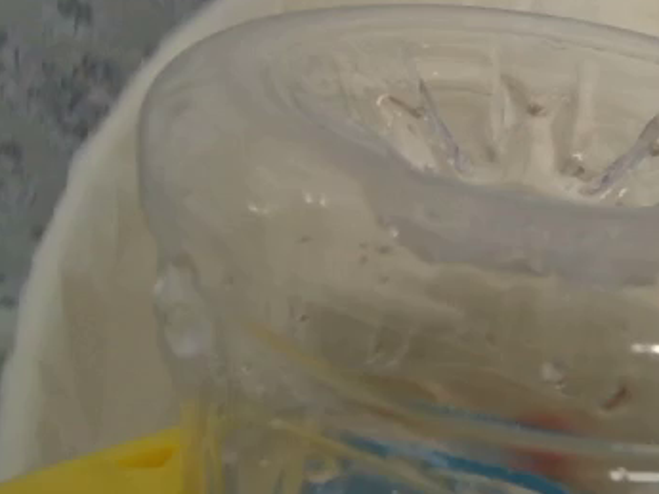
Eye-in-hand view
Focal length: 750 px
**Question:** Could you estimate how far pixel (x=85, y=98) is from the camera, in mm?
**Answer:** 313 millimeters

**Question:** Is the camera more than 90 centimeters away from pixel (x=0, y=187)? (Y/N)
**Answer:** N

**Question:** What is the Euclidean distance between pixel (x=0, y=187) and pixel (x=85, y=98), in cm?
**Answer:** 7.7 centimeters

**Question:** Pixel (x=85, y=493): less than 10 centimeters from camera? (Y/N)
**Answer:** Y

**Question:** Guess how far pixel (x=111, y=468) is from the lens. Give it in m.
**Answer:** 0.083 meters

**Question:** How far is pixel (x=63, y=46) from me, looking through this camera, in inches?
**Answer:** 11.4 inches

